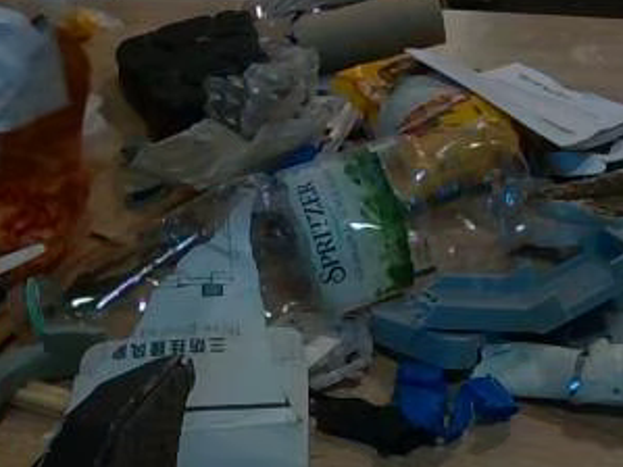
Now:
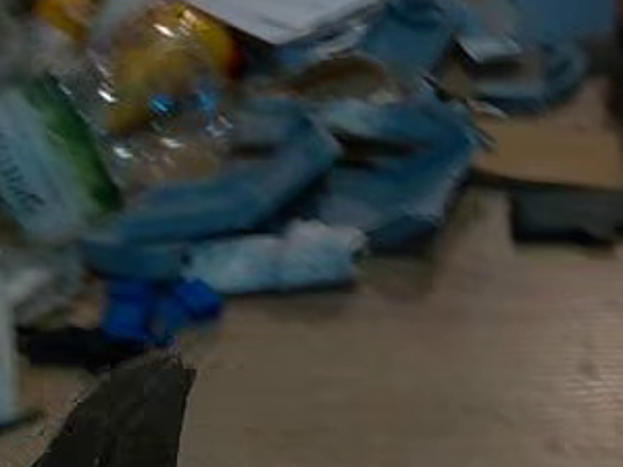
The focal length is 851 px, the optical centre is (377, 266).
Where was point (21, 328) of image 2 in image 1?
[312, 392]
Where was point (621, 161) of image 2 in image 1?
out of view
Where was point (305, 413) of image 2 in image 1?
out of view
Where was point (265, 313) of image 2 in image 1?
[555, 425]
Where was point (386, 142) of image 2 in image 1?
out of view
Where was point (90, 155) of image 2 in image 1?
[397, 233]
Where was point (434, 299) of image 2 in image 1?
out of view
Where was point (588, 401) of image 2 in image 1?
out of view
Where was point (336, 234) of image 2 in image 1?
out of view
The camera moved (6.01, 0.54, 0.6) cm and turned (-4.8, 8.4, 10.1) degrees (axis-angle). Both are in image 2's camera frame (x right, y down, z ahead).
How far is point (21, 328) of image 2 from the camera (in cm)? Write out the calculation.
Match in image 1: (312, 392)
Lens distortion: small
With the camera's turn undone = (312, 392) rotated by (4.8, -8.4, -10.1) degrees = (203, 343)
Parallax in x = 203 - 21 = 182 px
Pixels from centre = 203 - 377 = -174 px
Depth = (focal length * move right - pixels from centre * move ahead) / parallax = (851 * 6.01 - (-174) * 0.6) / 182 = (5114.51 - (-104.4)) / 182 = 5218.91 / 182 = 28.7 cm
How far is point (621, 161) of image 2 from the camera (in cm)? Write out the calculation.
Match in image 1: out of view, so can't triangulate
Depth: about 32.6 cm
